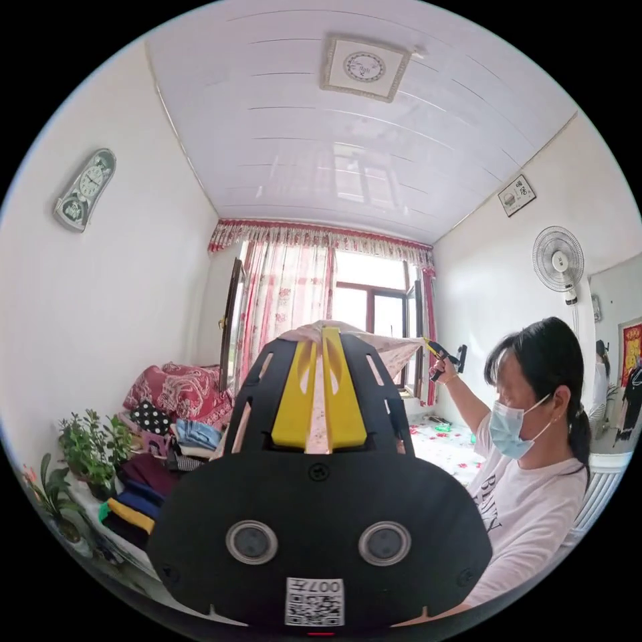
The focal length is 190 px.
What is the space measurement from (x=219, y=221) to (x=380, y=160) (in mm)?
2276

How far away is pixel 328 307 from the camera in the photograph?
92.84 inches

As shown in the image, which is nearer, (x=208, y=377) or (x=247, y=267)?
(x=208, y=377)

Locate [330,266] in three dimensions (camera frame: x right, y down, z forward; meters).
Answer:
(0.104, -0.793, 2.440)

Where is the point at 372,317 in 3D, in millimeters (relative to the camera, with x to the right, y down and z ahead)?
(711, -114, 2621)

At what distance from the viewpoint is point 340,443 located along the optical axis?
0.06 m

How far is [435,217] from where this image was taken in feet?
6.46

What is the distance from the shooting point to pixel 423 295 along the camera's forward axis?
2.41 m

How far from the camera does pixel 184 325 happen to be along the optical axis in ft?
5.88

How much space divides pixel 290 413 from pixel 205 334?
96.83 inches

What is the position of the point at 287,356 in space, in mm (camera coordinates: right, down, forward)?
(-18, 16, 96)

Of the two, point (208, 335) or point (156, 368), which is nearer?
point (156, 368)

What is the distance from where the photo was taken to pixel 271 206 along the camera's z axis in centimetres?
210.2

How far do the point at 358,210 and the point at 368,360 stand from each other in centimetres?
252.5

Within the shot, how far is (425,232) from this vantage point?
2314 millimetres

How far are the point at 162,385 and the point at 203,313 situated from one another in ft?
3.83

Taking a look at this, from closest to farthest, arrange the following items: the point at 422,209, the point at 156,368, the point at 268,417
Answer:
1. the point at 268,417
2. the point at 156,368
3. the point at 422,209

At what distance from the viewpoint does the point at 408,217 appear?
207.0 centimetres

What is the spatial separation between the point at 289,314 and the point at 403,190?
1981 millimetres

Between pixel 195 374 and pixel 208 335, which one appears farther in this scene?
pixel 208 335

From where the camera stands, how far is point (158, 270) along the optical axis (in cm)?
130.2

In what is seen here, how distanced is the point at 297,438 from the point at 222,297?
8.116ft

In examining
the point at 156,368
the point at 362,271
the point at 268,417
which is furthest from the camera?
the point at 362,271
